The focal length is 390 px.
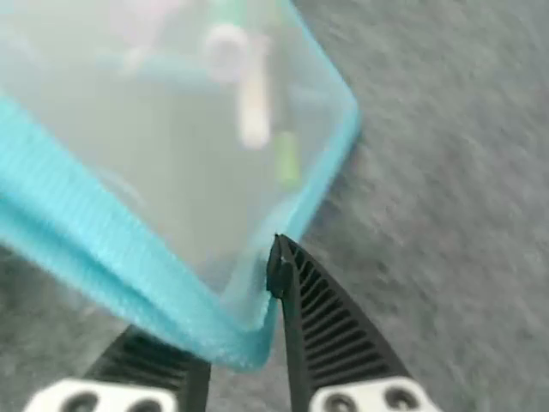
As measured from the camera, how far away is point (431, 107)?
0.783ft

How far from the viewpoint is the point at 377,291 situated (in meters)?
0.224

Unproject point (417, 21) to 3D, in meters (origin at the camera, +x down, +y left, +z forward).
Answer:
(-0.115, -0.083, 0.241)

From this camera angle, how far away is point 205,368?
0.312 ft

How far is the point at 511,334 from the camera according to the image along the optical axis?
0.780ft

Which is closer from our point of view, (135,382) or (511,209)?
(135,382)

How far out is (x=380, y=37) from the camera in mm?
236

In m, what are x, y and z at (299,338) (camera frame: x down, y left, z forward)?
(0.032, -0.004, 0.092)

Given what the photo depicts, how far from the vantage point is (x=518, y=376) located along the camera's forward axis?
0.775 feet

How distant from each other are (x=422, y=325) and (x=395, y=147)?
0.349 feet

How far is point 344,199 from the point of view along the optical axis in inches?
8.81

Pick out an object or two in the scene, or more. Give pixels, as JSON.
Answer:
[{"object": "bright blue zip band", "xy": [103, 257]}, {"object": "stationery", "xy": [254, 112]}]

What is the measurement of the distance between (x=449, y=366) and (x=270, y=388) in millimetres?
107

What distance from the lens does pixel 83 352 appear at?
7.59 inches

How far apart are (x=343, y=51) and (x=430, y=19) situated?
63mm

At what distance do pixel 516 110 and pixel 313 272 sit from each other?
0.214 meters

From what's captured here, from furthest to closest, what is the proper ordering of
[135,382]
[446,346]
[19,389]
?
1. [446,346]
2. [19,389]
3. [135,382]

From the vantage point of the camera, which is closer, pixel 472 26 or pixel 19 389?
pixel 19 389
